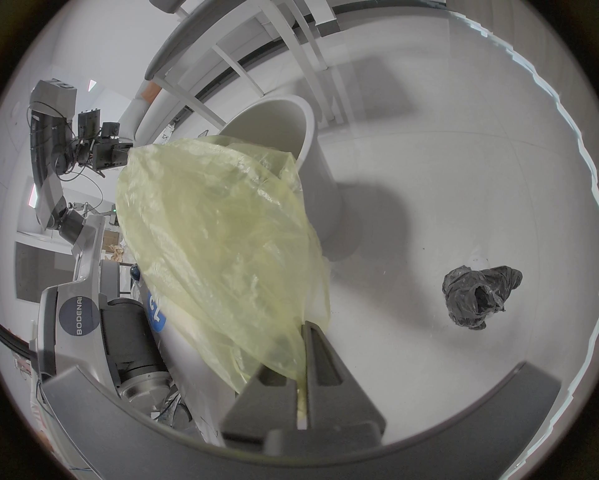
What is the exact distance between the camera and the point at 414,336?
249mm

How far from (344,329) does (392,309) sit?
0.360 feet

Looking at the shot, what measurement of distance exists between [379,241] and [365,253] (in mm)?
39

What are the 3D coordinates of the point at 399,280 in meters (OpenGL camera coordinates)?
(0.198, -0.079, -0.285)

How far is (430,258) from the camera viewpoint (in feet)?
0.860

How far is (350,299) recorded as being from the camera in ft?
1.060

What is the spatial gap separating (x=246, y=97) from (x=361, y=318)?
45.57 inches

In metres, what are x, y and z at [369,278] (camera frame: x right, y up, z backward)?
(0.144, -0.079, -0.313)

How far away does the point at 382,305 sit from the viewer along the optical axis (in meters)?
0.291

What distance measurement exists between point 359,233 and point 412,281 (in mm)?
148

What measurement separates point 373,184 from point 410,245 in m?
0.157

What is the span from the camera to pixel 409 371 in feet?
0.769

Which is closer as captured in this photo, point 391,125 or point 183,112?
point 391,125

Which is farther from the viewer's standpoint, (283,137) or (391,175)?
(391,175)

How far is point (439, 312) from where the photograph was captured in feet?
0.771

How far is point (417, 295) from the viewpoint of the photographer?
0.263 meters

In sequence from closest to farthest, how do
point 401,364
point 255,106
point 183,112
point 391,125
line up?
point 255,106 < point 401,364 < point 391,125 < point 183,112

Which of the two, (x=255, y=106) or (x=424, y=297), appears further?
(x=424, y=297)

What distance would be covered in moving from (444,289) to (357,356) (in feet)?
0.733

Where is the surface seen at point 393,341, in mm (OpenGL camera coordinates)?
(191, -203, -266)

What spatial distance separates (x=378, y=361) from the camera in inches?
10.62

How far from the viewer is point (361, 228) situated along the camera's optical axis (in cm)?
33.8

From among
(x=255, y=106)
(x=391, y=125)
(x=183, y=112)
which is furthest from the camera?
(x=183, y=112)
